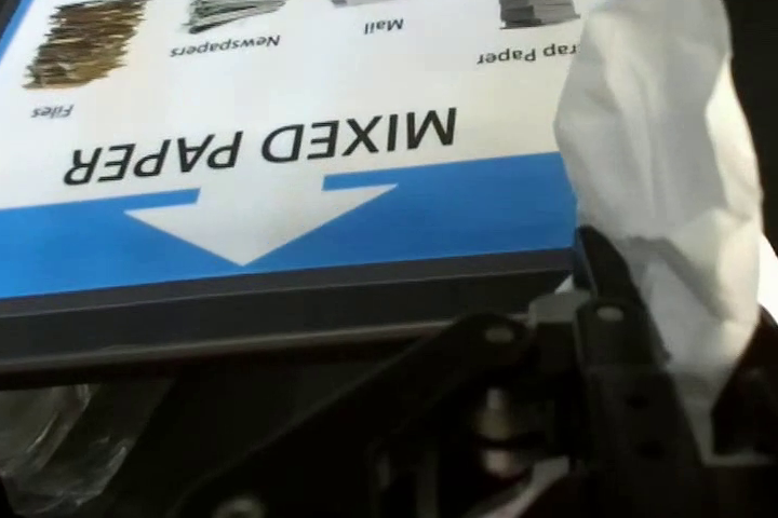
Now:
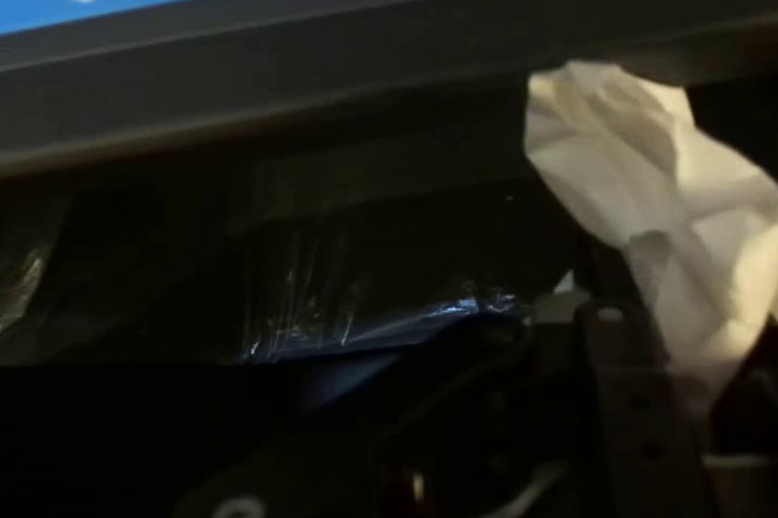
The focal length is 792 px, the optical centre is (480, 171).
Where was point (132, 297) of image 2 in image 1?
[178, 498]
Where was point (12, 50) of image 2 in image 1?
[197, 288]
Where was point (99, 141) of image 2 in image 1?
[235, 343]
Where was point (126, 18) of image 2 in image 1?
[261, 277]
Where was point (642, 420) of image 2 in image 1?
on the gripper
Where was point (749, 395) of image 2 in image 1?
on the gripper
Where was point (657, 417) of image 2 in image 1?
on the gripper
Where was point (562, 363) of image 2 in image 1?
on the gripper
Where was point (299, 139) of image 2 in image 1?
[343, 353]
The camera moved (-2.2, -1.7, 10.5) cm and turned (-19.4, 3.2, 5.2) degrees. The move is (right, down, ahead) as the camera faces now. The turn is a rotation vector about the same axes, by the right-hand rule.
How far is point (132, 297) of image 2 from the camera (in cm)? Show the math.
Match in image 1: (178, 498)
Lens distortion: small
Without the rotation = (178, 498) rotated by (19.4, -3.2, -5.2) degrees = (170, 243)
Disparity in y = 243 - 297 = -54 px
Pixels from centre = 243 - 171 = 72 px
Depth = (focal length × move down - pixels from centre × move ahead) / disparity = (792 × (-1.7) - 72 × 10.5) / (-54) = (-1346.4 - 756) / (-54) = -2102.4 / (-54) = 38.9 cm
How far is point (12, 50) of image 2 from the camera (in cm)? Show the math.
Match in image 1: (197, 288)
Lens distortion: small
Without the rotation = (197, 288) rotated by (19.4, -3.2, -5.2) degrees = (145, 45)
Disparity in x = 145 - 12 = 133 px
Pixels from centre = 145 - 480 = -335 px
Depth = (focal length × move right - pixels from centre × move ahead) / disparity = (792 × (-2.2) - (-335) × 10.5) / 133 = (-1742.4 - (-3517.5)) / 133 = 1775.1 / 133 = 13.3 cm
